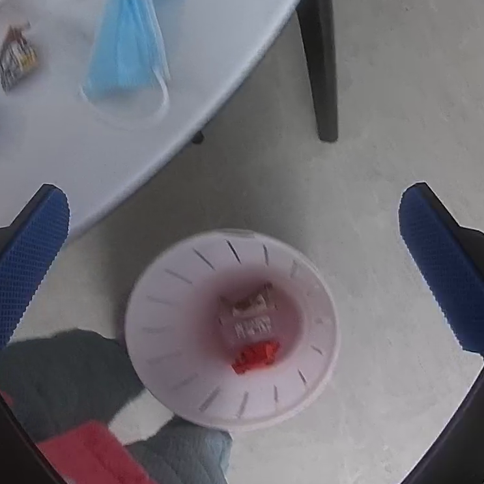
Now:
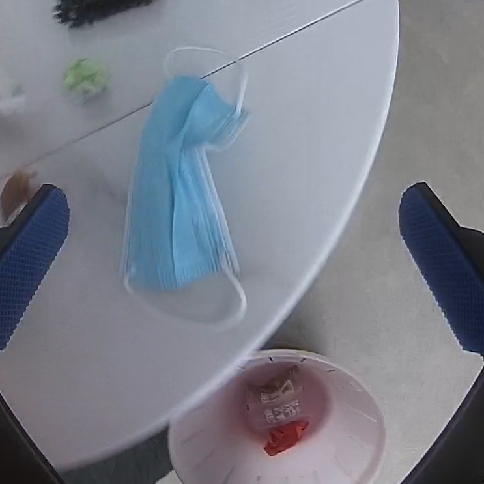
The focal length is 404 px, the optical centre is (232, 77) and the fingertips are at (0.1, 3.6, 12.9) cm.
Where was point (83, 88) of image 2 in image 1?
out of view
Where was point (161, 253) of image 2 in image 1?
[109, 64]
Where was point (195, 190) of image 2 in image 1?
[140, 17]
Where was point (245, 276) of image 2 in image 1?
[174, 86]
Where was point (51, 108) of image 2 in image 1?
out of view
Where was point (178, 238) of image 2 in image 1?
[123, 52]
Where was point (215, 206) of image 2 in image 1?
[154, 29]
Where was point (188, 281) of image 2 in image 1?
[128, 85]
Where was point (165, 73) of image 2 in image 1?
out of view
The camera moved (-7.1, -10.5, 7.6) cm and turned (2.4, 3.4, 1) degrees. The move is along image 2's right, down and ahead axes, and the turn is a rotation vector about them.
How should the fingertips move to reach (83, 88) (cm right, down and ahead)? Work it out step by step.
Same point in image 1: out of view, so can't triangulate
Depth: about 31.3 cm
Right of the camera: about -12.1 cm
Down from the camera: about 0.9 cm
Offset = (right, down, depth) - fingertips = (-12.1, 0.9, 31.3) - (0.1, 3.6, 12.9) = (-12.2, -2.7, 18.4) cm
Between the fingers? no
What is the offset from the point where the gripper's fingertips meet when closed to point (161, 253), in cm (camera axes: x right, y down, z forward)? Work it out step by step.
Same point in image 1: (109, 64)
Lens distortion: too large to triangulate
Depth: about 22.5 cm
Right of the camera: about -4.3 cm
Down from the camera: about 10.7 cm
Offset = (right, down, depth) - fingertips = (-4.3, 10.7, 22.5) - (0.1, 3.6, 12.9) = (-4.4, 7.1, 9.6) cm
Between the fingers? no
